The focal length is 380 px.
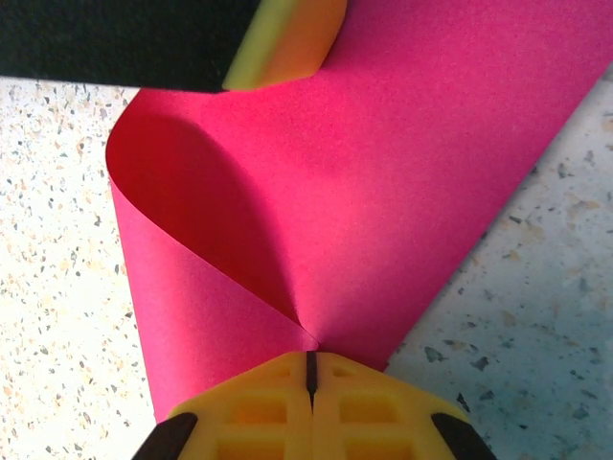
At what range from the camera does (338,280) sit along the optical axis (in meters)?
0.091

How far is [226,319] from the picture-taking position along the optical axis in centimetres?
10.2

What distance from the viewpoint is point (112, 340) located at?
0.411 feet

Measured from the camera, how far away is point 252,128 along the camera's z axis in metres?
0.097

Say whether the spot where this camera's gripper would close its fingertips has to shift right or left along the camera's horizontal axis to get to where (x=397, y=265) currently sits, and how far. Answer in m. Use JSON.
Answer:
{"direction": "right", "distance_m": 0.019}

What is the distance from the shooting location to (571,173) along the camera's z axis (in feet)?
0.235

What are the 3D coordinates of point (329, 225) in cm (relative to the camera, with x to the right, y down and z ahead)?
(0.5, -0.2, 9.1)

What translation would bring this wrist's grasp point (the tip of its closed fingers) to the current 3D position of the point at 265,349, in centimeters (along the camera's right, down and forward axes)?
(-1.2, -0.4, 0.6)

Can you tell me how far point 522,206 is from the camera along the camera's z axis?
0.247ft

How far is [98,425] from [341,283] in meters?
0.108

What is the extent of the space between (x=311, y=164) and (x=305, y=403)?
0.175 ft

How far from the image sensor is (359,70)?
85mm

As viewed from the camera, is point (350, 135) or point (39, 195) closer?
point (350, 135)

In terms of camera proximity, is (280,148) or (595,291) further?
(280,148)

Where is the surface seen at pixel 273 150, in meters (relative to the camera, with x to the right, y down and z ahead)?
(-0.009, -0.021, 0.095)

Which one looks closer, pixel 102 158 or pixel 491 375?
pixel 491 375

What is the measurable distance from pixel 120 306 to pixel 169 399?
34mm

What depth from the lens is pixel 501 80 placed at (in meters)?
0.074

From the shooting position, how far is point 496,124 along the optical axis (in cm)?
7.5

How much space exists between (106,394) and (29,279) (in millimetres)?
54

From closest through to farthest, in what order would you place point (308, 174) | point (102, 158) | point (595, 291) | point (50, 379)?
point (595, 291) → point (308, 174) → point (102, 158) → point (50, 379)

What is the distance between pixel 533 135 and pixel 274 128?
5.7cm

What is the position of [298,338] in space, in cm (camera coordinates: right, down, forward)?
(-0.2, 2.7, 9.6)

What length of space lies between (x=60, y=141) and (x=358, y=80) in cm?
10.5

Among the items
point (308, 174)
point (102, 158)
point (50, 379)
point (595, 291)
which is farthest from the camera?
point (50, 379)

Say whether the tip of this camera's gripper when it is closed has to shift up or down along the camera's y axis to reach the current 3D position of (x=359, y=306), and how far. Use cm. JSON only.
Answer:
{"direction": "up", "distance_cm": 1.7}

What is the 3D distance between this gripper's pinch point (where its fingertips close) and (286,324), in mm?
14
